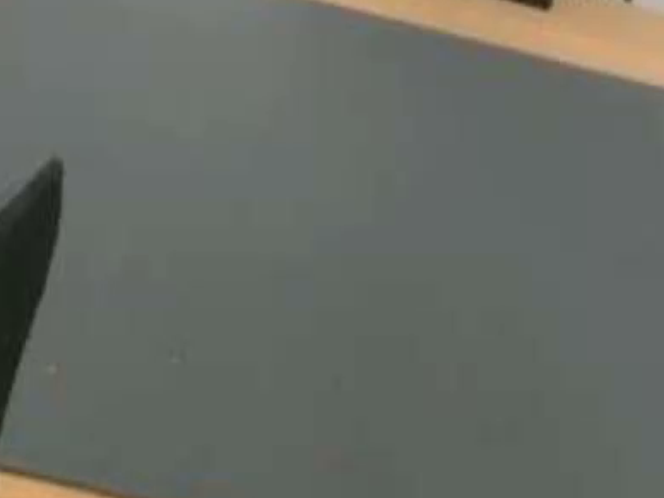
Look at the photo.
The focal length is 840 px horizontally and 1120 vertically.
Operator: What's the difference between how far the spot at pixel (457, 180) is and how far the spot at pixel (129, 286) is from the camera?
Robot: ~12.0cm
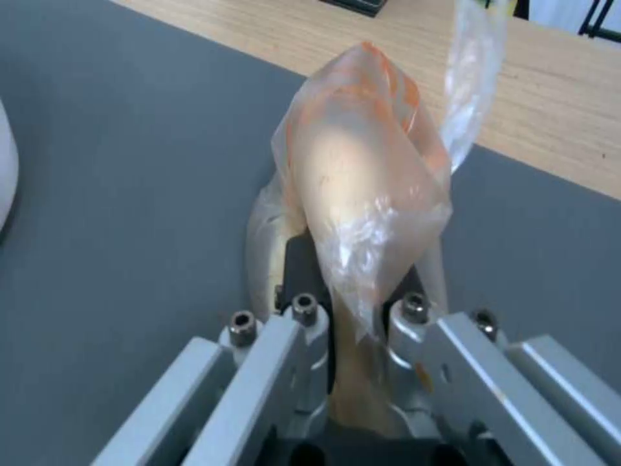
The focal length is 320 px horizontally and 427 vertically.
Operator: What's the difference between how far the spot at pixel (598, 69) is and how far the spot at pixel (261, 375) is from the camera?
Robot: ~22.2cm
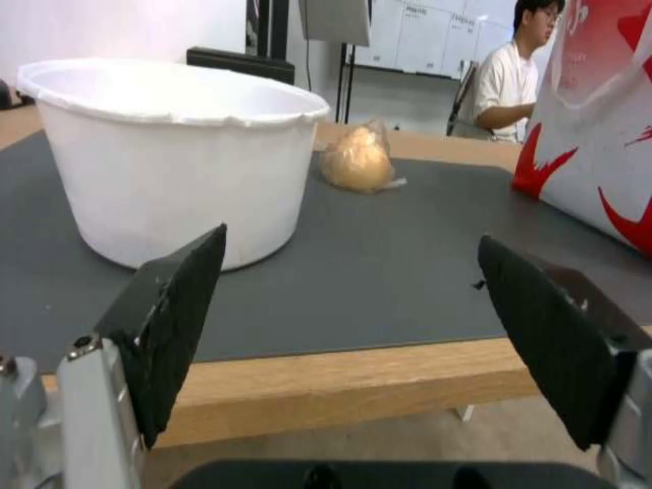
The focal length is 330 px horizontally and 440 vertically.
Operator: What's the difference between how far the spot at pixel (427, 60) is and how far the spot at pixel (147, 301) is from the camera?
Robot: ~274.6cm
